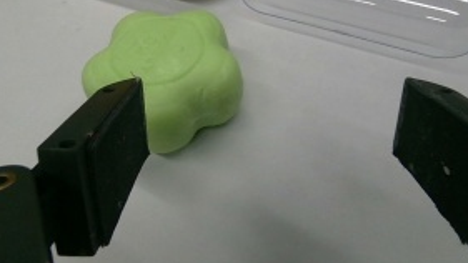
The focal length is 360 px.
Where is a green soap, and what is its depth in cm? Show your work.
Location: (167, 49)
Edges: (116, 25), (226, 120)
Size in the image = sqrt((226 - 116)**2 + (120 - 25)**2) = 145 px
Actual size ~ 6.3 cm
Distance from the camera = focal length * actual size / size in the image = 360 * 6.3 / 145 = 15.6 cm
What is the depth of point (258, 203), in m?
0.140
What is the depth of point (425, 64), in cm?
17.7
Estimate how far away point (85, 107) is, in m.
0.079
